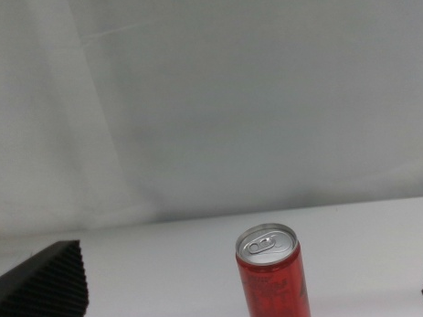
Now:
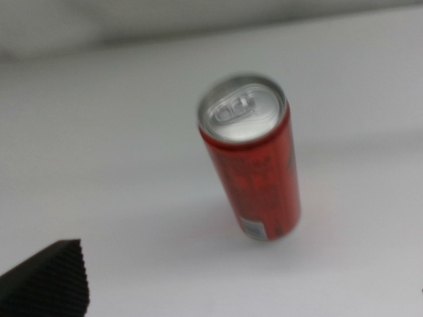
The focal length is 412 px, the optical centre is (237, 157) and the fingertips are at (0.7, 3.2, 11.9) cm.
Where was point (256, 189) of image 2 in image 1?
[276, 311]
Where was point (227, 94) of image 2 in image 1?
[257, 235]
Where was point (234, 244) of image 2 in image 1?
out of view
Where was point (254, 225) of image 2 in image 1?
out of view
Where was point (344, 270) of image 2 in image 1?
out of view
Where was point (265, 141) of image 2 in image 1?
[282, 264]
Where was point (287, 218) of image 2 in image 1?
out of view
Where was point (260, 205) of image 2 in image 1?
out of view
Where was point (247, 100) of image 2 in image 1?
[270, 238]
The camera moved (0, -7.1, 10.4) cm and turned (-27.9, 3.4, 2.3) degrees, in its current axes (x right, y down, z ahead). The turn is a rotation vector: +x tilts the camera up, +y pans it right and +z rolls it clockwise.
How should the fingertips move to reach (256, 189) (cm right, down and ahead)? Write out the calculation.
Same point in image 1: (276, 311)
Lens distortion: small
Without the rotation = (276, 311) rotated by (27.9, -3.4, -2.3) degrees = (251, 102)
Shift in y = 102 - 189 = -87 px
Pixels from centre = 102 - 157 = -55 px
Depth = (focal length * move down - pixels from centre * move ahead) / shift = (412 * (-7.1) - (-55) * 10.4) / (-87) = (-2925.2 - (-572)) / (-87) = -2353.2 / (-87) = 27.0 cm
Right of the camera = (x - centre x) * depth / focal length = (256 - 237) * 27.0 / 412 = 1.2 cm
Down from the camera = (y - centre y) * depth / focal length = (189 - 157) * 27.0 / 412 = 2.1 cm
Offset = (right, down, depth) - fingertips = (1.2, 2.1, 27.0) - (0.7, 3.2, 11.9) = (0.5, -1.1, 15.1) cm
Between the fingers? no
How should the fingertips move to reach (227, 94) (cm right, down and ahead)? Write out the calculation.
Same point in image 1: (257, 235)
Lens distortion: small
Without the rotation = (257, 235) rotated by (27.9, -3.4, -2.3) degrees = (231, 29)
Shift in y = 29 - 94 = -65 px
Pixels from centre = 29 - 157 = -128 px
Depth = (focal length * move down - pixels from centre * move ahead) / shift = (412 * (-7.1) - (-128) * 10.4) / (-65) = (-2925.2 - (-1331.2)) / (-65) = -1594 / (-65) = 24.5 cm
Right of the camera = (x - centre x) * depth / focal length = (227 - 237) * 24.5 / 412 = -0.6 cm
Down from the camera = (y - centre y) * depth / focal length = (94 - 157) * 24.5 / 412 = -3.7 cm
Offset = (right, down, depth) - fingertips = (-0.6, -3.7, 24.5) - (0.7, 3.2, 11.9) = (-1.3, -6.9, 12.6) cm
Between the fingers? no
